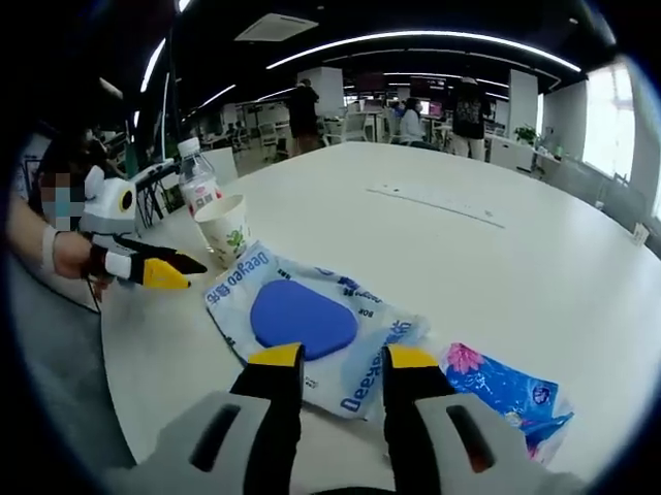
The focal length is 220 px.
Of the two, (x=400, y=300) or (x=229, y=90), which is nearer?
(x=400, y=300)

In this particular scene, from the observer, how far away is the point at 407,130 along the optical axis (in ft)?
7.927

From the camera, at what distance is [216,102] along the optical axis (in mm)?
3776

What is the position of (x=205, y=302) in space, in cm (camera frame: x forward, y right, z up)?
(22.0, -16.0, -6.1)

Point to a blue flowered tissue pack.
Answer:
[506, 397]

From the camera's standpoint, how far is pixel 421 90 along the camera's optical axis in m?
2.360

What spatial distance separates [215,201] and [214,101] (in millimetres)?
5776

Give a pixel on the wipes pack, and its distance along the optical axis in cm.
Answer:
(310, 325), 18.0 cm

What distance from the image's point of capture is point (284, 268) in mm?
246

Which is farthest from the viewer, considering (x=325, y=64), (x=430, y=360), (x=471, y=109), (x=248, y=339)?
(x=325, y=64)

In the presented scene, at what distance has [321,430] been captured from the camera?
115 millimetres

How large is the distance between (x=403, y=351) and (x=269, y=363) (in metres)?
0.066

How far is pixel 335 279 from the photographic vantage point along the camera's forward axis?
9.08 inches

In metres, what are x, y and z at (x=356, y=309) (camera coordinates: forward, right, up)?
(0.191, 0.016, -0.053)

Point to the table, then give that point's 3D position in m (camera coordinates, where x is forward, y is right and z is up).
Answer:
(496, 259), at (0.244, 0.215, -0.011)

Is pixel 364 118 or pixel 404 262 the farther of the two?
pixel 364 118

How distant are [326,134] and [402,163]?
2.453m

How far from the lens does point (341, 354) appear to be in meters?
0.158

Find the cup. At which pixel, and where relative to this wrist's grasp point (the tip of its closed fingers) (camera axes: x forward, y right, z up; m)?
(225, 229), offset (0.102, -0.144, 0.081)

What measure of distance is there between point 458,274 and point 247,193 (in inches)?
19.60

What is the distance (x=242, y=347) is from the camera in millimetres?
163
